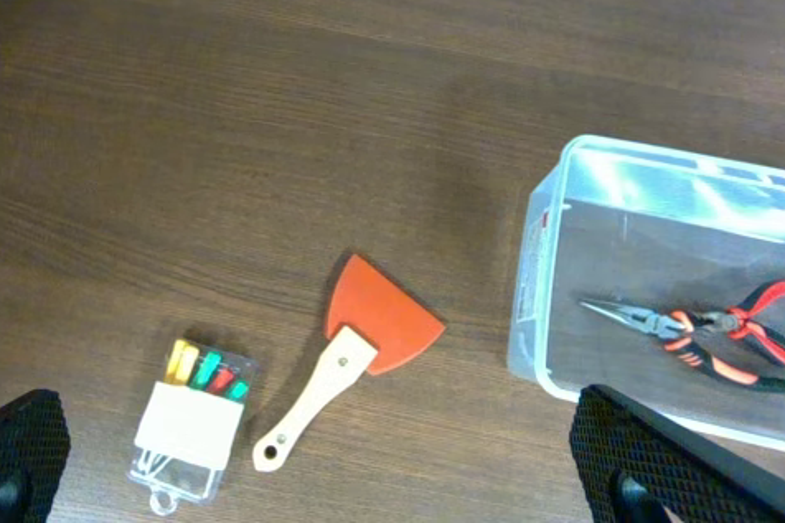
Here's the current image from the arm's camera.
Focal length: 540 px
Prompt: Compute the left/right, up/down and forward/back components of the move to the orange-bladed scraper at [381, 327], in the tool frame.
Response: right: 48 millimetres; down: 195 millimetres; forward: 288 millimetres

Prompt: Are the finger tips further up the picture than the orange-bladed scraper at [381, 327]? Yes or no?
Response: no

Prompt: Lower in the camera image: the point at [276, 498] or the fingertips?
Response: the point at [276, 498]

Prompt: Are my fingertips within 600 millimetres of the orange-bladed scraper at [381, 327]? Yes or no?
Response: yes

